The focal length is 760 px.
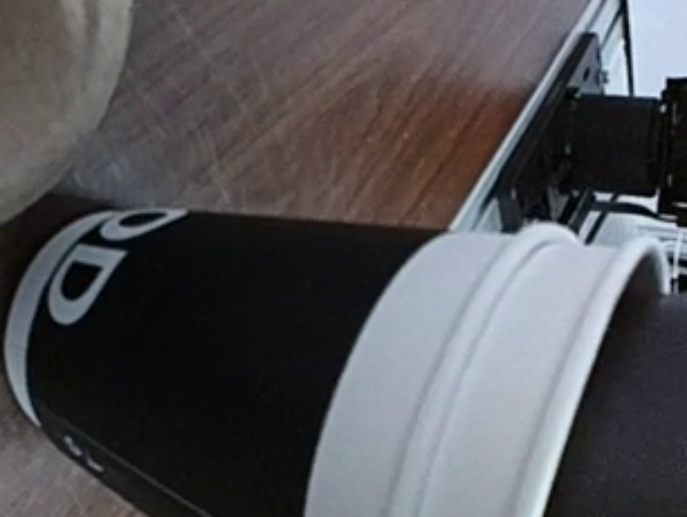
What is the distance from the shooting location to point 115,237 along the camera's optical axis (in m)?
0.153

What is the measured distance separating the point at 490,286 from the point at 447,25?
0.253 metres

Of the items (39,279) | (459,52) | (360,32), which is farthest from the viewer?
(459,52)

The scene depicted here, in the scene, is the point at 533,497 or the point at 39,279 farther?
the point at 39,279

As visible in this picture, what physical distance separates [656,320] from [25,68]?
0.362 feet

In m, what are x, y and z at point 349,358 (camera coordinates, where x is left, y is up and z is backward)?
(-0.001, -0.014, -0.106)

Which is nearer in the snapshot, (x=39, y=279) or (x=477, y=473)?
(x=477, y=473)

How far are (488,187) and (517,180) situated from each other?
23mm

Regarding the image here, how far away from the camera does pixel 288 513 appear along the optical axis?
0.345 feet

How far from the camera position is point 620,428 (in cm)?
9.1

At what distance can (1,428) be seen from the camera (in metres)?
0.162

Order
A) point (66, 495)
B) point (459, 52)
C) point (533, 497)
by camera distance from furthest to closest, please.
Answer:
point (459, 52) > point (66, 495) > point (533, 497)

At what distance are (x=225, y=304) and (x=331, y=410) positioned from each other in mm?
30

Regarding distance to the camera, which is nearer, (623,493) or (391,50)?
(623,493)

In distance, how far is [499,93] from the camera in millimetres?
386

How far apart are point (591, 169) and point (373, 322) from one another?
14.69 inches

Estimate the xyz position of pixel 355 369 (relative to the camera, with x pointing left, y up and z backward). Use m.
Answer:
(-0.002, -0.015, -0.104)

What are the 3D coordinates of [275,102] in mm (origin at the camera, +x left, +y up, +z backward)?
(21, 49, -233)

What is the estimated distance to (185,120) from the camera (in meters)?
0.202

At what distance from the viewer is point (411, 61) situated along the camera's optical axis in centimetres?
30.5

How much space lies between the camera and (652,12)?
597 millimetres

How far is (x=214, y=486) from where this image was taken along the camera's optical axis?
115 millimetres

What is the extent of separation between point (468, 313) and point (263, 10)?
0.153 m
